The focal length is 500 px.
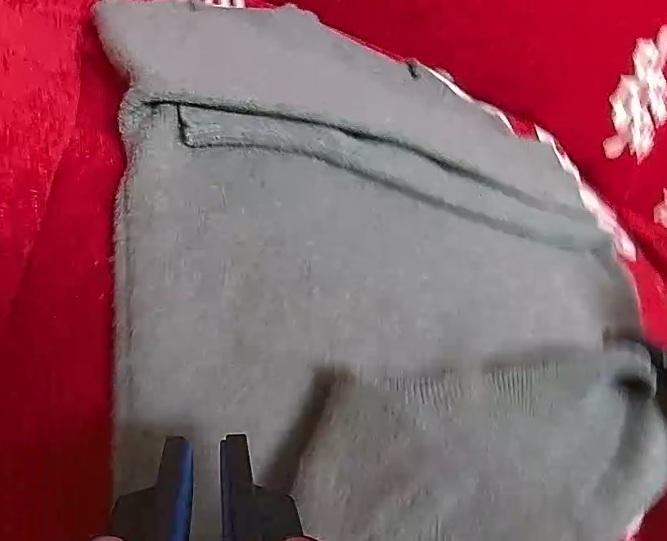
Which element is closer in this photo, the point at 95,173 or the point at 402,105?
the point at 95,173

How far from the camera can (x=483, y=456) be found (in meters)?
0.187

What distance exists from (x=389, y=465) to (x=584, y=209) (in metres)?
0.344

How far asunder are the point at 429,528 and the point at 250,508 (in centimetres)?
8.6

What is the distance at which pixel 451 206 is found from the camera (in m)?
0.294

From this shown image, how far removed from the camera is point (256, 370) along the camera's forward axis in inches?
6.66

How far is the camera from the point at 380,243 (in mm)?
241

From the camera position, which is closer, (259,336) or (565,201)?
(259,336)

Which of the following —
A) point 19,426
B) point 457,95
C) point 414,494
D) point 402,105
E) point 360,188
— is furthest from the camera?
point 457,95

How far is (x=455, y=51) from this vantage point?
1.611 ft

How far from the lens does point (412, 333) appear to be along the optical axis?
0.708 ft

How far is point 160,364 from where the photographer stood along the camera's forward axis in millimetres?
153

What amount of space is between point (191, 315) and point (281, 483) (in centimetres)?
6.5

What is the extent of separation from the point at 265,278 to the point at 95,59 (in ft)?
0.670

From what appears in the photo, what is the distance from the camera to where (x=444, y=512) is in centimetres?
15.9

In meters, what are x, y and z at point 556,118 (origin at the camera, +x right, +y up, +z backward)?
(0.296, 0.196, -0.592)

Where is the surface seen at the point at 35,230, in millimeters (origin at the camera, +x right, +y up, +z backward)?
(-115, 18, -174)

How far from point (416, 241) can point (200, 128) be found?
4.71 inches

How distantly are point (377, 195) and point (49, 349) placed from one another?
0.582ft

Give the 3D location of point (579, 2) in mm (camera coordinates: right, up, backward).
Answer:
(300, 305, -472)

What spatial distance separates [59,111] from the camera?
0.747ft

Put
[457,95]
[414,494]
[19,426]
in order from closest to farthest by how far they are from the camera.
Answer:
[19,426], [414,494], [457,95]

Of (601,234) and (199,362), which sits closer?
(199,362)
